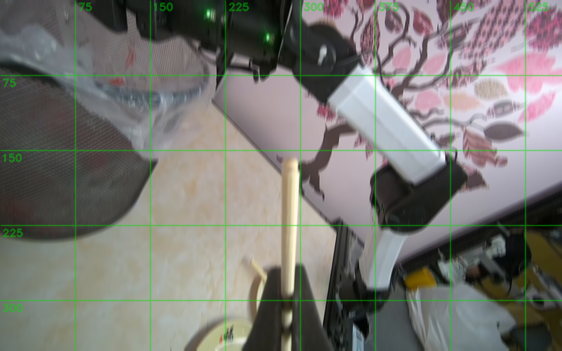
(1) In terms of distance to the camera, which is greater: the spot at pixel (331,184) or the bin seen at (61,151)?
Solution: the spot at pixel (331,184)
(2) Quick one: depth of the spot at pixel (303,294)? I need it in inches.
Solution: around 2.9 in
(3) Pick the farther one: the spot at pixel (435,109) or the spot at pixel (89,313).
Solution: the spot at pixel (435,109)
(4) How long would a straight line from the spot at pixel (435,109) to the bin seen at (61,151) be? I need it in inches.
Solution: around 31.1 in
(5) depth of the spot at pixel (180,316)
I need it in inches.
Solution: around 12.1 in
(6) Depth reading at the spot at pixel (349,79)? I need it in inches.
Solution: around 8.3 in
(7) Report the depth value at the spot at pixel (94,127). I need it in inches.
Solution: around 6.6 in
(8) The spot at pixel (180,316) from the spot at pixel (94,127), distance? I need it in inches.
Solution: around 11.3 in
